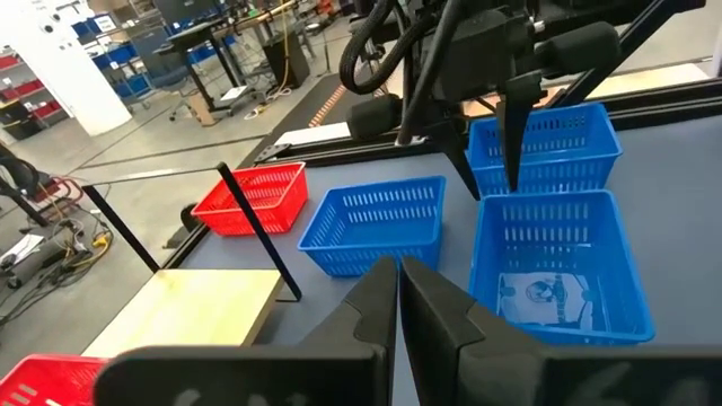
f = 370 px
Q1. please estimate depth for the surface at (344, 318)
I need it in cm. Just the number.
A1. 6.6

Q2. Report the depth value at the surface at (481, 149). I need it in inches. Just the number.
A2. 19.7

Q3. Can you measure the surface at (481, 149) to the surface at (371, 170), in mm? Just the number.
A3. 184

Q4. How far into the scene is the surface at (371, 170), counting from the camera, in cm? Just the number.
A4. 60.9

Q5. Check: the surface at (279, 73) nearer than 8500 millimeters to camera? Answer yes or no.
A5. yes

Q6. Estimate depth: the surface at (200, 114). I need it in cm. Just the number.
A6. 462.9

